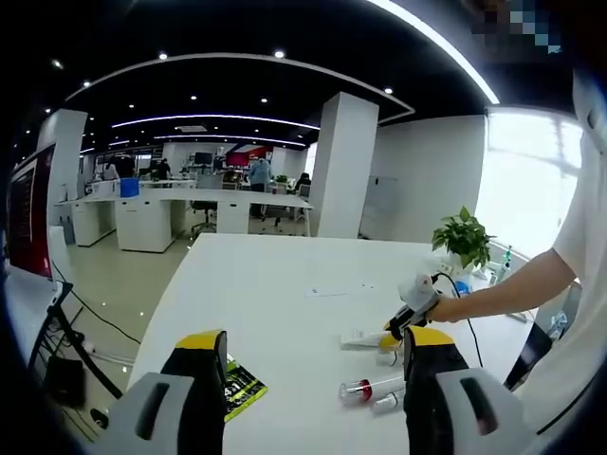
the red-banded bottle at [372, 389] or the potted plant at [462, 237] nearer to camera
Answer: The red-banded bottle.
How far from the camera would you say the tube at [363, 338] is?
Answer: Around 42.7 centimetres.
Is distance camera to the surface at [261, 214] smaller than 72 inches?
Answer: No.
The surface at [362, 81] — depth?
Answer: Around 204.5 centimetres.
